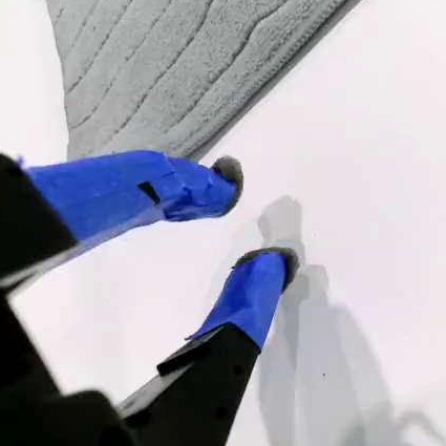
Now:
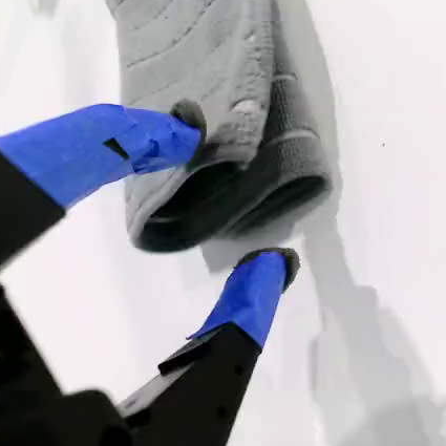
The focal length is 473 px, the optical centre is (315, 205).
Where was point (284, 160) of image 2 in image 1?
moved
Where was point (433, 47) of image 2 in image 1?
out of view
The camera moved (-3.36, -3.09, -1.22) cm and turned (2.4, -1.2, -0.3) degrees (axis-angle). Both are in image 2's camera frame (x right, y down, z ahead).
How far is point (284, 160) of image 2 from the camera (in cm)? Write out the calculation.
Same point in image 1: it moved, so can't triangulate
Depth ≈ 16.3 cm
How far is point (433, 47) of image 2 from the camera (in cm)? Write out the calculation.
Same point in image 1: out of view, so can't triangulate
Depth ≈ 16.0 cm
